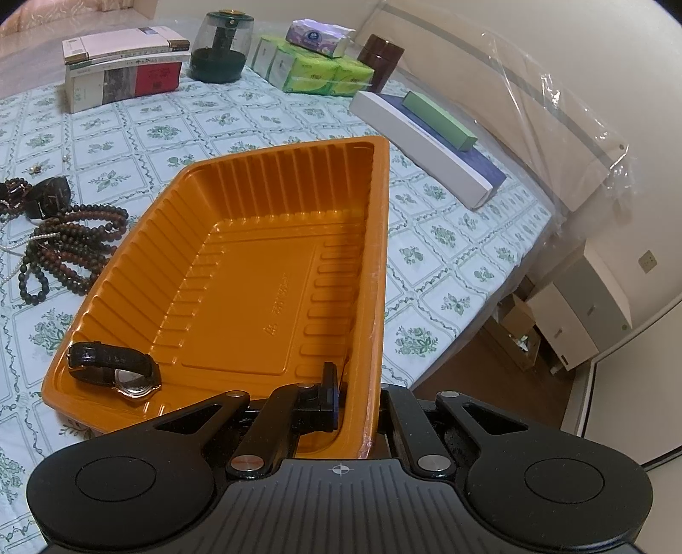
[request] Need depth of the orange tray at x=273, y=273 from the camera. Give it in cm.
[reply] 25.0
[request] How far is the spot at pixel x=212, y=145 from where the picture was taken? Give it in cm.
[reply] 39.3
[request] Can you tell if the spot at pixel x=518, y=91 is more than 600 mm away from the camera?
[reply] Yes.
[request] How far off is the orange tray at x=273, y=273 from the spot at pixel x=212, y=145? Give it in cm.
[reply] 27.5
